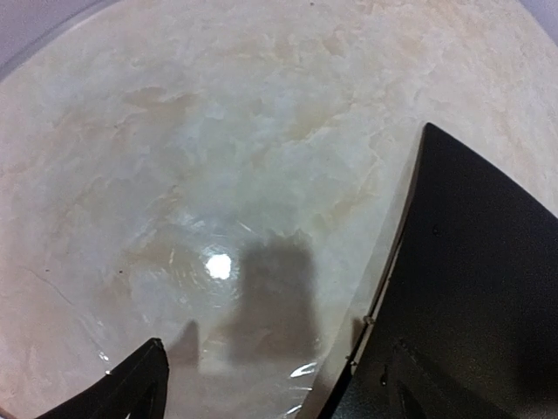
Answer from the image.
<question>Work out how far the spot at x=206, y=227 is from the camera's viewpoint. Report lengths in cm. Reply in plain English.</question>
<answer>The camera is separated from the spot at x=206, y=227 by 15.2 centimetres.</answer>
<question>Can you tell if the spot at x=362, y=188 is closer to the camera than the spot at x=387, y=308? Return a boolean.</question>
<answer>false</answer>
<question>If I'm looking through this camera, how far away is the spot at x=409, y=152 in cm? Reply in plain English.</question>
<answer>Seen from the camera, the spot at x=409, y=152 lies at a depth of 17.5 centimetres.</answer>
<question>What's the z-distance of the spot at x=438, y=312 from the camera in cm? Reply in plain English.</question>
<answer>The estimated depth of the spot at x=438, y=312 from the camera is 14.0 centimetres.</answer>
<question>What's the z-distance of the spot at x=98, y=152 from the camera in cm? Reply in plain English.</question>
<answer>The distance between the lens and the spot at x=98, y=152 is 15.5 centimetres.</answer>
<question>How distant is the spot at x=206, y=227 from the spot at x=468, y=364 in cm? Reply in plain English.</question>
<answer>The segment joining the spot at x=468, y=364 and the spot at x=206, y=227 has a length of 17.5 centimetres.</answer>
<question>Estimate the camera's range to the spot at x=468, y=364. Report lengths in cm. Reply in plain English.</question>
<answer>The camera is separated from the spot at x=468, y=364 by 13.6 centimetres.</answer>
